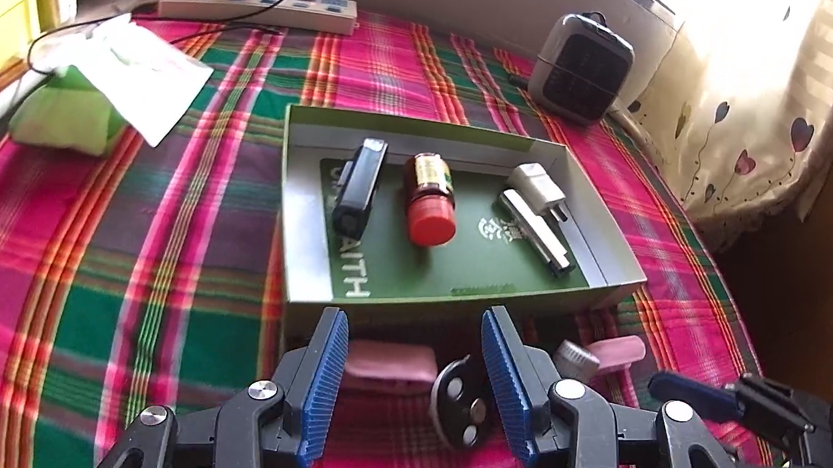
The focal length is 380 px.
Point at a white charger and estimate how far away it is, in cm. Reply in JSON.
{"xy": [536, 183], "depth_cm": 28.8}
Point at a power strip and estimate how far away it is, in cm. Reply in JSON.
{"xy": [257, 2], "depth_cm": 37.4}
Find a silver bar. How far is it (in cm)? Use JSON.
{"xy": [536, 228], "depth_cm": 26.8}
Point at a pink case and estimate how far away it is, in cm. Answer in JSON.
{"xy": [390, 361], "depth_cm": 15.8}
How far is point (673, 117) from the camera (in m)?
0.57
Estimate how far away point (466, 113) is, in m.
0.38
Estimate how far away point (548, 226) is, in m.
0.29
